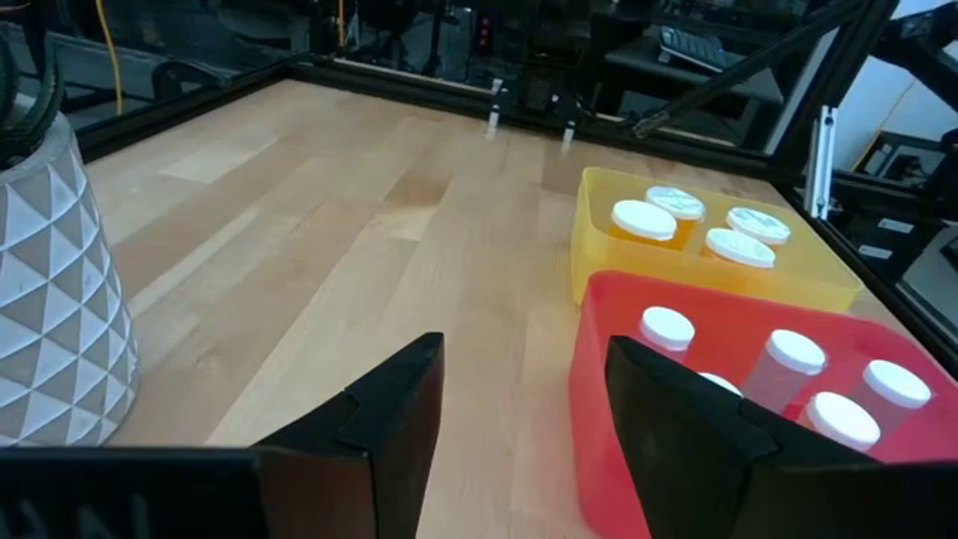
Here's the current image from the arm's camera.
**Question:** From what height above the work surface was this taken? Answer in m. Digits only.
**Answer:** 0.209

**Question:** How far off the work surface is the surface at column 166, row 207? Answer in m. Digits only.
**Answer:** 0.000

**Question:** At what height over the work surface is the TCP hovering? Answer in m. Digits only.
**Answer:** 0.134

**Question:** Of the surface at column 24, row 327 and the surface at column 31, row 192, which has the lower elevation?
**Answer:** surface at column 24, row 327

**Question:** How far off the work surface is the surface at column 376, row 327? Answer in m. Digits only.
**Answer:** 0.000

